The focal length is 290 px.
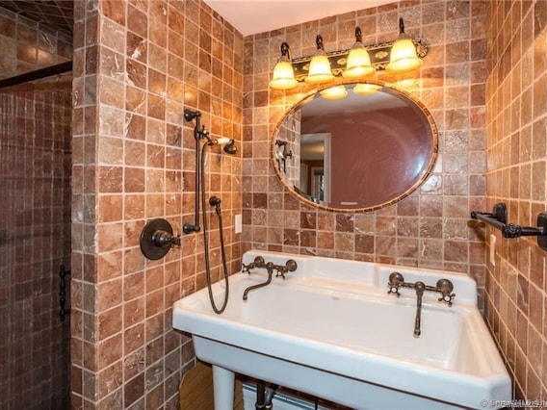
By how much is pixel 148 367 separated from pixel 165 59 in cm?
136

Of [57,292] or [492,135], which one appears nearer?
[492,135]

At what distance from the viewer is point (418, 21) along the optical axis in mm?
1461

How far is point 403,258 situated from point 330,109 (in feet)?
2.96

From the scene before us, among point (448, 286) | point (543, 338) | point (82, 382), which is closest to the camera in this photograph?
point (543, 338)

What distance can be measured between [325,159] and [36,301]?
1911 millimetres

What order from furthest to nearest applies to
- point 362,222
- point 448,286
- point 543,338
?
point 362,222, point 448,286, point 543,338

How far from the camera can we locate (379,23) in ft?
5.02

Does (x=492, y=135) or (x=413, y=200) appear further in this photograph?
(x=413, y=200)

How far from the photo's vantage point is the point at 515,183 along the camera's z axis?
3.02ft

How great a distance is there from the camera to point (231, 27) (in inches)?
68.9

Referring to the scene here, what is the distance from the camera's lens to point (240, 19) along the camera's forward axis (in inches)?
66.5

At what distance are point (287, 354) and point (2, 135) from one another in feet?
6.16

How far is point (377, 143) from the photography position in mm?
1538

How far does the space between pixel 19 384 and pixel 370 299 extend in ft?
6.63

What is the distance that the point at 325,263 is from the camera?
1621 millimetres

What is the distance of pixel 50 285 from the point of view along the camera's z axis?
179 cm

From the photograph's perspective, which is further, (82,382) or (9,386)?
(9,386)

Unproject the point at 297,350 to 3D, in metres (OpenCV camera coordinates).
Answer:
(0.08, 0.51, 1.01)

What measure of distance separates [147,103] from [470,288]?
5.34 feet

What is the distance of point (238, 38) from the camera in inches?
71.4

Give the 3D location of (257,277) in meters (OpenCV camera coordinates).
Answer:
(-0.09, 0.43, 1.71)

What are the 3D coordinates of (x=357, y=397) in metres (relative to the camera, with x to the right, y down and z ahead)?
(0.29, 0.66, 1.00)
